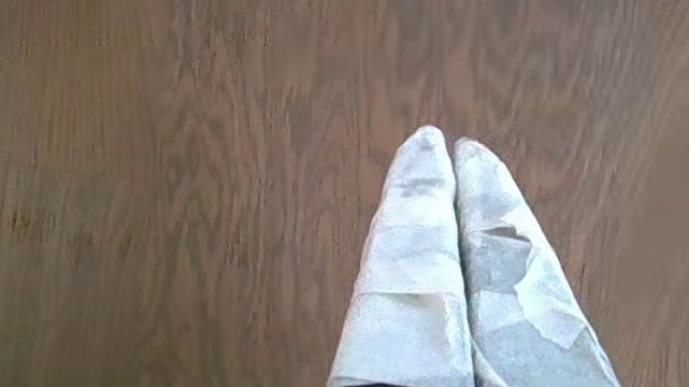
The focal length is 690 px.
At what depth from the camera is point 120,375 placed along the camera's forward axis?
59.5 cm

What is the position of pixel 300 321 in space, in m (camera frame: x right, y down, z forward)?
(-0.037, 0.109, 0.591)

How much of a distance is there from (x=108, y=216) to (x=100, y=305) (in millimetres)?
76

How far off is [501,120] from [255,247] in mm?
235

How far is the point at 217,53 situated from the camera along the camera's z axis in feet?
1.940

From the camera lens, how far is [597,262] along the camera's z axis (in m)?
0.586

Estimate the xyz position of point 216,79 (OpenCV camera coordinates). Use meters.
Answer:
(-0.108, -0.097, 0.591)

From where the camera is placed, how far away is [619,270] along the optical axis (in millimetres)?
586

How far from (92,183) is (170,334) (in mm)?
144

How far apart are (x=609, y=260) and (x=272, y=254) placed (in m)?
0.291

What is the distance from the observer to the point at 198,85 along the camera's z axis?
1.943 ft

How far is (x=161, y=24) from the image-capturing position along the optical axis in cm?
59.3

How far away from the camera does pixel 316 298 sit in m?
0.590

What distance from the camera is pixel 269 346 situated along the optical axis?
1.940 feet

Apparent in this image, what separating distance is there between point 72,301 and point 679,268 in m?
0.524

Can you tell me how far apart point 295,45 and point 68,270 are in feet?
0.888

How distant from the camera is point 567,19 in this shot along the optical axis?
1.900 ft

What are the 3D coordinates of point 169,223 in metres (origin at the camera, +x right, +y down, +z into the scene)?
(-0.148, 0.025, 0.594)
